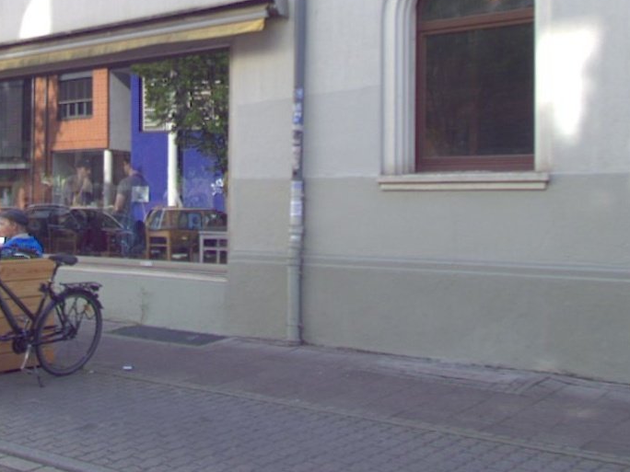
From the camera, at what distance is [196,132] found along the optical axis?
19.9 metres

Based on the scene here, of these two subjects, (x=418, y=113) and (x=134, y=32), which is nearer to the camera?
(x=418, y=113)

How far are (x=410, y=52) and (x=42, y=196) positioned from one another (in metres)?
5.30

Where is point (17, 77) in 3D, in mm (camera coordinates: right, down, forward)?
(-3870, -2005, 11451)

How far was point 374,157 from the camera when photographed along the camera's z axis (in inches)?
339

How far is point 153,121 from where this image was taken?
1797cm

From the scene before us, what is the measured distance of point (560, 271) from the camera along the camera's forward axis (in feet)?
25.4

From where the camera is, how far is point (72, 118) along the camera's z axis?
16568 mm

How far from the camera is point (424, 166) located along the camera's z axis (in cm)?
872

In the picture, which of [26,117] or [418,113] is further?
[26,117]

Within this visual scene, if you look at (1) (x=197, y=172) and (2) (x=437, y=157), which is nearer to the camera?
(2) (x=437, y=157)

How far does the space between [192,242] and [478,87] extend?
443 centimetres

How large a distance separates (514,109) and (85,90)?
26.3ft

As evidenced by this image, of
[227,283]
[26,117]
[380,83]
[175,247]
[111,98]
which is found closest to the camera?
[380,83]

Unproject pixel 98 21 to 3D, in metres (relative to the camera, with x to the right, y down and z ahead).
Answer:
(-2.51, -2.44, 10.36)

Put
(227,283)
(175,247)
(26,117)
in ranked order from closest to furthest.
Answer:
(227,283), (175,247), (26,117)

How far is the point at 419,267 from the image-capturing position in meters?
8.33

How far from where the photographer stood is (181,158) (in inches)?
804

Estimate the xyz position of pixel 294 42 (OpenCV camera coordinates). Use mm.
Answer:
(-209, -1833, 8987)

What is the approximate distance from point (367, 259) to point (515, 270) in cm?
130

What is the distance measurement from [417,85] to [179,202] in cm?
432

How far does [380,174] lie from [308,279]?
118cm

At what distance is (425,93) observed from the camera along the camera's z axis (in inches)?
342
